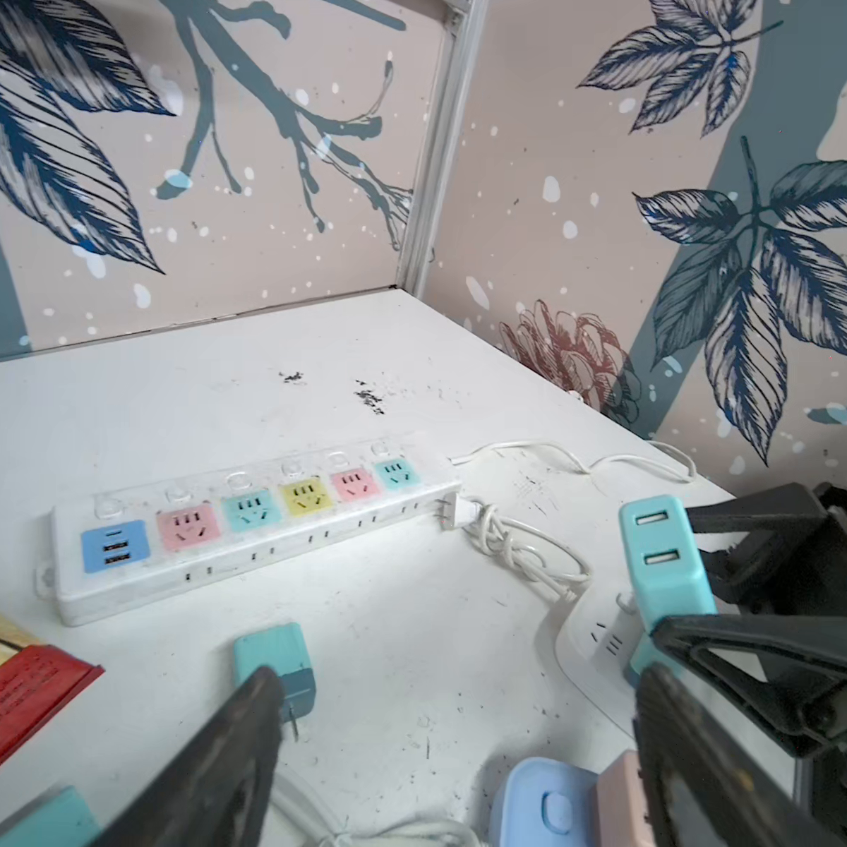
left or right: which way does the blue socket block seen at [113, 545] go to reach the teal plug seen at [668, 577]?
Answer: right
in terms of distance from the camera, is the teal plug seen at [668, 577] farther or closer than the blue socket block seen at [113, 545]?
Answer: closer
